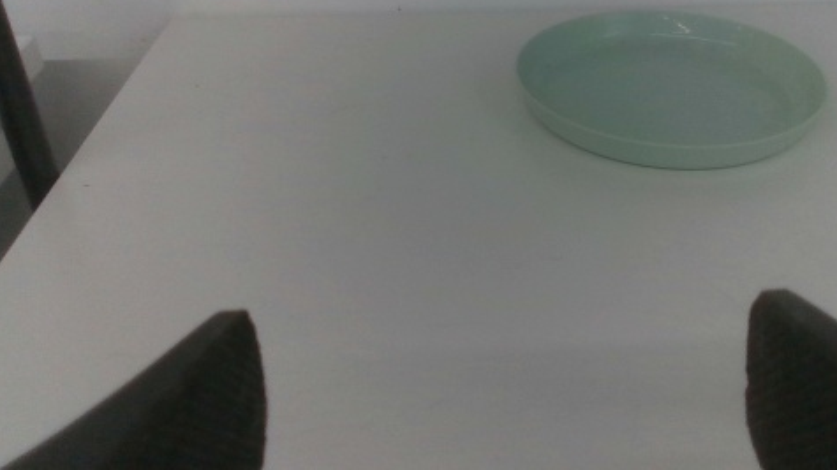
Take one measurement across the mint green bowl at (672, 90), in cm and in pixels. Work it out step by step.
True span: about 17.9 cm
Opposite edges: (525, 90), (825, 90)
Apparent span = 825 - 525 = 300 px
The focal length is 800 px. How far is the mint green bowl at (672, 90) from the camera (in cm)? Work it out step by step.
Depth = focal length * true span / apparent span = 800 * 17.9 / 300 = 47.7 cm
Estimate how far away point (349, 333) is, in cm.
33.2
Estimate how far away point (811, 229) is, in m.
0.388
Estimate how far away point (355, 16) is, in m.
0.626
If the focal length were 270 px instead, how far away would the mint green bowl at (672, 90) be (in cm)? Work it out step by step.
Depth = focal length * true span / apparent span = 270 * 17.9 / 300 = 16.1 cm
